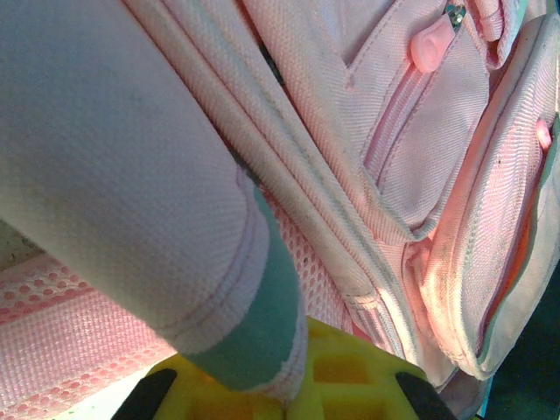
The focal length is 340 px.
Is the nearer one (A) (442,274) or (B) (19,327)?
(B) (19,327)

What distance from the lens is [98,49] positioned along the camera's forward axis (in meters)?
0.06

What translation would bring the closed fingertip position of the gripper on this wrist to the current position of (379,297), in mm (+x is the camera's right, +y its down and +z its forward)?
(36, -1, 35)

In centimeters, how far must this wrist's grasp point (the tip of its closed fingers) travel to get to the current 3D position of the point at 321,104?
7.1

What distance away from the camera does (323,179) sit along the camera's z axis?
0.11 meters

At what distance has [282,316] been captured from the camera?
64 millimetres

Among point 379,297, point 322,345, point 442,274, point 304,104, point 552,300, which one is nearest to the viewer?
point 322,345

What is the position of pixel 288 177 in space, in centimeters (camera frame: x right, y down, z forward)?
(0.3, -1.0, 10.3)

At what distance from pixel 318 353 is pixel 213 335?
24 millimetres

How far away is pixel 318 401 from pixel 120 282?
3.8cm

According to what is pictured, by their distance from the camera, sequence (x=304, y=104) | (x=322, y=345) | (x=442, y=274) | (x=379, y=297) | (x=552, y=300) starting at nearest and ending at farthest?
(x=322, y=345) → (x=304, y=104) → (x=379, y=297) → (x=442, y=274) → (x=552, y=300)

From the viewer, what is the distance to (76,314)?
0.09 meters

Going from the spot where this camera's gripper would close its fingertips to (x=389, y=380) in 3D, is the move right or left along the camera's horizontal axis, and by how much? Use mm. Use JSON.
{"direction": "right", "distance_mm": 18}

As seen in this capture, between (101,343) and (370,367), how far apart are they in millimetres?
72

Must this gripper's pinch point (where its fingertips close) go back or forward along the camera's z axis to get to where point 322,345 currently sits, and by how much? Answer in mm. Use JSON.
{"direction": "back", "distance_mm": 21}

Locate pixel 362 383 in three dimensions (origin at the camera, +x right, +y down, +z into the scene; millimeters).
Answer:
(15, 31, 61)

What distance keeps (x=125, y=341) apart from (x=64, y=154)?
63 mm

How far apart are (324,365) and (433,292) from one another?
10.8cm

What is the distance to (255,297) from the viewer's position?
62 mm

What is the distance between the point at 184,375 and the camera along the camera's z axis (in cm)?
6.1

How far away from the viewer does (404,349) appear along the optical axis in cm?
14.2

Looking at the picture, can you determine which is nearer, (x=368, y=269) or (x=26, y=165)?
(x=26, y=165)

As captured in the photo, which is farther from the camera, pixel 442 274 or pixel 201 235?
pixel 442 274

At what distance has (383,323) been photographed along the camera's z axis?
5.16 inches

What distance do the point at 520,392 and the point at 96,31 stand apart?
29.15 inches

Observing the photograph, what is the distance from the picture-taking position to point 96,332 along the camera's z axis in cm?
9.1

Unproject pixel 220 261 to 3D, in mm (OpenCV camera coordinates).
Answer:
(-11, 9, 62)
